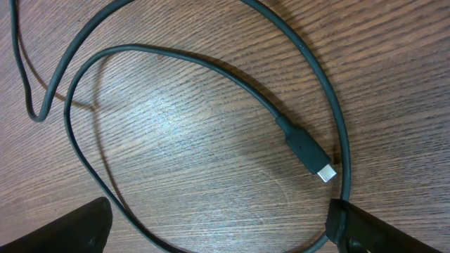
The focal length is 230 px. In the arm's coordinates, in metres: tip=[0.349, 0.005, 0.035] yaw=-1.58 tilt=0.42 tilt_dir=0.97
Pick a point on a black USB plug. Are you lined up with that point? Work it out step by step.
Black USB plug: at (306, 150)
Spot straight below the gripper: (250, 169)
Gap right in the image ≈ 0.031 m
Gap up in the image ≈ 0.017 m
Image right, in the arm's axes = (cos(yaw), sin(yaw)) = (cos(-1.58), sin(-1.58)) = (-0.009, -1.000)
Image up, in the arm's axes = (-sin(yaw), cos(yaw)) = (1.000, -0.009)
Move = gap right · image right + gap up · image up = 0.031 · (-0.009, -1.000) + 0.017 · (1.000, -0.009) = (0.017, -0.031) m
Target = tip + move = (0.349, 0.005) + (0.017, -0.031) = (0.366, -0.026) m
Distance to move = √(0.017² + (-0.031)²) = 0.035 m
Lined up (within 0.02 m)? 0.035 ≥ 0.02, so no
